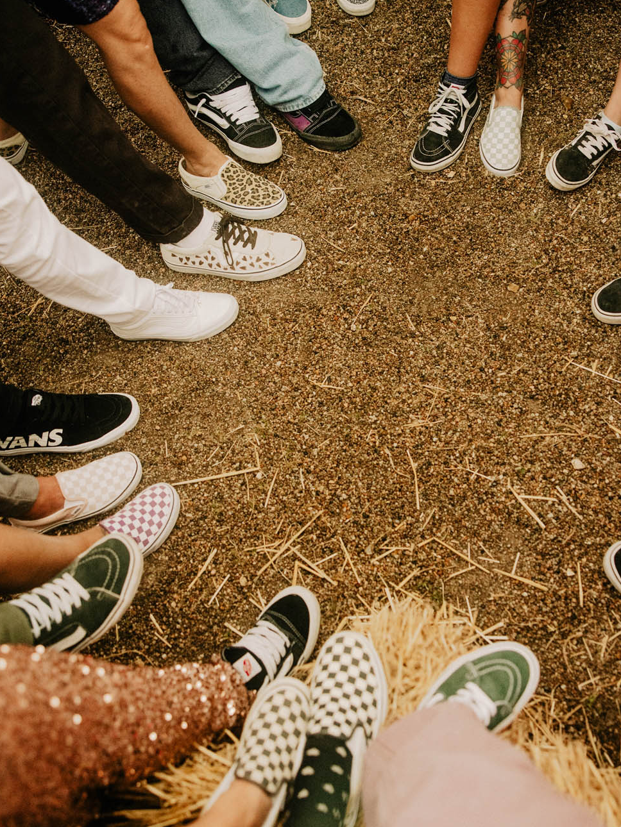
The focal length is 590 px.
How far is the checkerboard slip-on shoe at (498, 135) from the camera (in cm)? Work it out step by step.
Edges: (494, 94), (488, 171)
Physical span across the line of sight ≈ 30.2 cm
Span in the image = √((494 − 488)² + (171 − 94)²) = 77 px
Depth = focal length × physical span / span in the image = 590 × 30.2 / 77 = 231.4 cm
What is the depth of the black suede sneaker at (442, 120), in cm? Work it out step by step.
Edges: (474, 78), (435, 171)
Physical span across the line of sight ≈ 40.3 cm
Span in the image = √((474 − 435)² + (171 − 78)²) = 101 px
Depth = focal length × physical span / span in the image = 590 × 40.3 / 101 = 235.4 cm
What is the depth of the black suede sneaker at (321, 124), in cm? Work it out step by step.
Edges: (281, 114), (361, 138)
Physical span across the line of sight ≈ 34.2 cm
Span in the image = √((361 − 281)² + (138 − 114)²) = 84 px
Depth = focal length × physical span / span in the image = 590 × 34.2 / 84 = 240.2 cm
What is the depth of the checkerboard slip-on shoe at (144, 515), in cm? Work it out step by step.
Edges: (109, 533), (172, 486)
Physical span across the line of sight ≈ 24.0 cm
Span in the image = √((172 − 109)² + (533 − 486)²) = 79 px
Depth = focal length × physical span / span in the image = 590 × 24.0 / 79 = 179.2 cm
